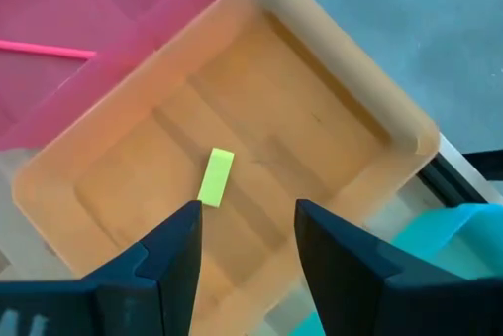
The translucent orange plastic bin @ (363, 108), left of the hand or right of it?
Answer:
Right.
The small yellow block eraser @ (216, 177) left of the gripper? (yes/no)
Answer:
Yes.
From this vantage point, how far off is the translucent orange plastic bin @ (363, 108)? (Unit: inches)
Answer:
About 11.1 inches.
How much reach is still needed along the approach axis to get level with the small yellow block eraser @ (216, 177)? (Unit: inches)
Answer:
About 6.2 inches.
